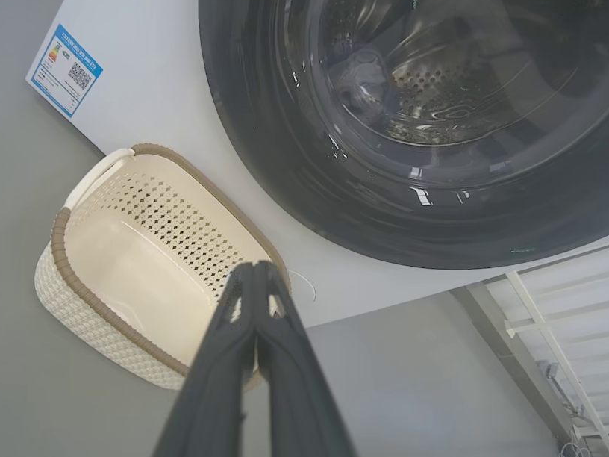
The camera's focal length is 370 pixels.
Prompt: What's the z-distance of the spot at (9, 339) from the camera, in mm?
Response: 342 mm

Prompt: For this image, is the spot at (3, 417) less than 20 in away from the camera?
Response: yep

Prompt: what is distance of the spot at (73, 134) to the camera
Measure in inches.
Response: 18.7 in

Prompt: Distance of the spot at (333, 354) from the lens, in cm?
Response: 77.6 cm

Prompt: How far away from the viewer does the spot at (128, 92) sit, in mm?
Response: 411 mm

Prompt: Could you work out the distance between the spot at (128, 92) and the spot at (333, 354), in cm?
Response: 62.0 cm

